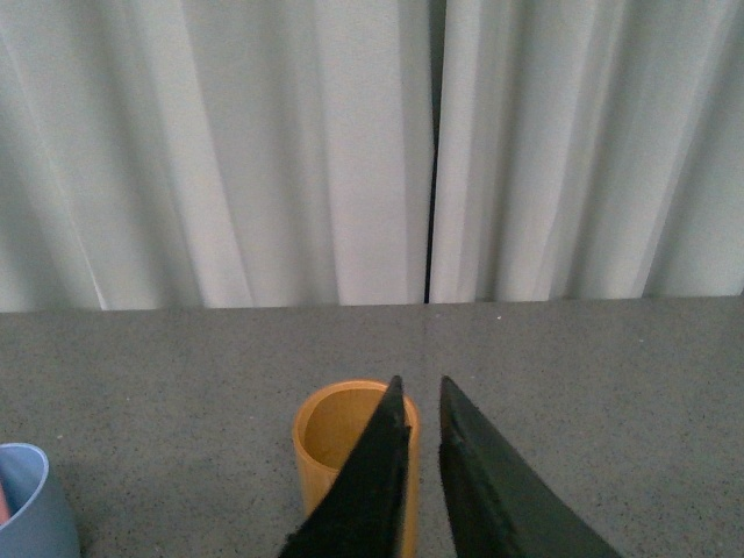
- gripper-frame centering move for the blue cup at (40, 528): left by 21.0 cm, down by 19.7 cm
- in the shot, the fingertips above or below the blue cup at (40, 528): above
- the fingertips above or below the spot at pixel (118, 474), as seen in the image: above
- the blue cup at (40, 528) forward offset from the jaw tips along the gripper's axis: 9.0 cm
